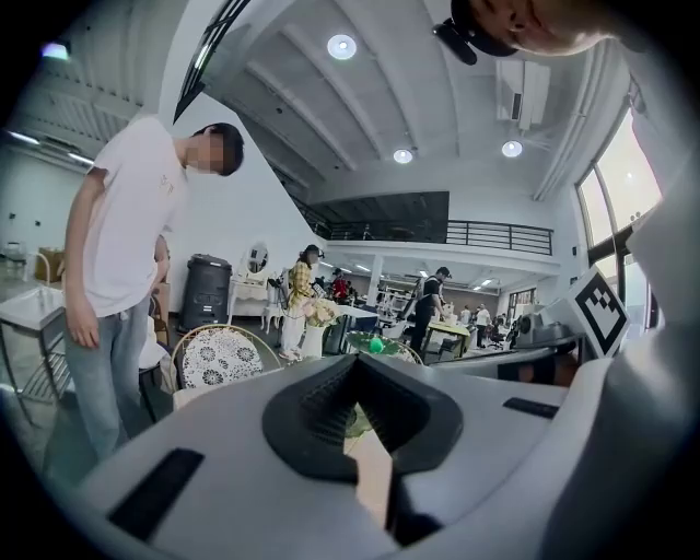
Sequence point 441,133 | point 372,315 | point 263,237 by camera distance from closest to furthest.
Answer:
point 372,315 < point 263,237 < point 441,133

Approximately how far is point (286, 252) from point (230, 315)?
5.714ft

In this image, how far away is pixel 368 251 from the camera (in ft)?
17.839

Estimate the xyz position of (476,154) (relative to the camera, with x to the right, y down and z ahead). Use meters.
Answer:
(3.550, -3.497, 3.424)

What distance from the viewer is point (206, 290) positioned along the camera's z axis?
5.374 ft

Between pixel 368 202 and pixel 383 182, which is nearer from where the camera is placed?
pixel 383 182

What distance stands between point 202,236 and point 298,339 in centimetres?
209.1

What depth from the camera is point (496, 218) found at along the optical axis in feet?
12.129

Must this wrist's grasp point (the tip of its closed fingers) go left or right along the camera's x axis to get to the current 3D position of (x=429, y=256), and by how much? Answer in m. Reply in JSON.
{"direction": "right", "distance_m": 2.186}

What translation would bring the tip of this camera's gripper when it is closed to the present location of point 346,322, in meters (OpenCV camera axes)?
(-0.110, 0.693, 2.527)

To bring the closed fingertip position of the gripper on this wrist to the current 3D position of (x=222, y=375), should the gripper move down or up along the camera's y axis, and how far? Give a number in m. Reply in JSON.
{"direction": "down", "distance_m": 0.426}

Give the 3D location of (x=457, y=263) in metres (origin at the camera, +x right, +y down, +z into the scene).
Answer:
(2.939, -0.375, 4.158)

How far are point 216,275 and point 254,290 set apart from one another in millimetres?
908

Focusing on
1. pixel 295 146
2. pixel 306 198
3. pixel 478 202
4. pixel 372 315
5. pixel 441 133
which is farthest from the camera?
pixel 306 198

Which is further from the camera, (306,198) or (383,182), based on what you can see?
(306,198)

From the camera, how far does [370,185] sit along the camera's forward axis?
5.190 metres

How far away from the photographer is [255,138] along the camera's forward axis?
3932 mm

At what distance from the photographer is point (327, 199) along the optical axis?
5868 mm

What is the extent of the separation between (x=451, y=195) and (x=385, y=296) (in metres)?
3.757

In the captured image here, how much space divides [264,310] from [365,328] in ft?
5.980

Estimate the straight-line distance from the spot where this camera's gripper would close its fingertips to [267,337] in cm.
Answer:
281.9

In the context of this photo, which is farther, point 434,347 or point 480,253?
point 480,253

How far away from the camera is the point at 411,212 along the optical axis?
546.8cm

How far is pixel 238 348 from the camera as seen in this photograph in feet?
2.435

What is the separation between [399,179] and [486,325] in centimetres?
555.2

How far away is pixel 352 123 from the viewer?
379.1cm

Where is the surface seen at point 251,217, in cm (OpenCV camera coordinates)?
(-181.9, -106.8, 260.5)
